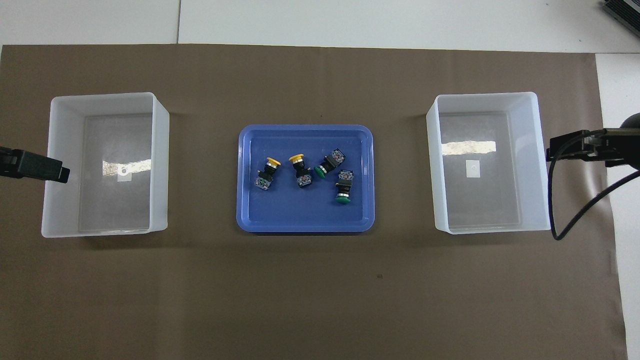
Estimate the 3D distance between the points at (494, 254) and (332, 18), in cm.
75.6
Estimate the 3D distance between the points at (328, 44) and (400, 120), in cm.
28.7
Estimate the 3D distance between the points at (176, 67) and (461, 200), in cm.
83.1
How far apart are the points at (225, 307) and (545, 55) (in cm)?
106.6
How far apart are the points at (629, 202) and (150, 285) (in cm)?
122.4
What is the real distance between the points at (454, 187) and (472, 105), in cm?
22.0
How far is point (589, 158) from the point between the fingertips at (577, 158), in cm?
8.0
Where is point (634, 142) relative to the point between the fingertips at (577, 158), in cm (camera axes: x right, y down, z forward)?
-3.6, -0.9, -13.6
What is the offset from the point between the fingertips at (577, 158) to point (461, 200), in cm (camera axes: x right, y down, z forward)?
-4.0, 8.7, 34.3
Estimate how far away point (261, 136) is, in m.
0.892
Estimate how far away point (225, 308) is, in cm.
83.1
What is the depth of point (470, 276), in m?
0.853
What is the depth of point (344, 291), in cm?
84.8
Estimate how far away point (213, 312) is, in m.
0.831
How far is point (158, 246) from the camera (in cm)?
84.8
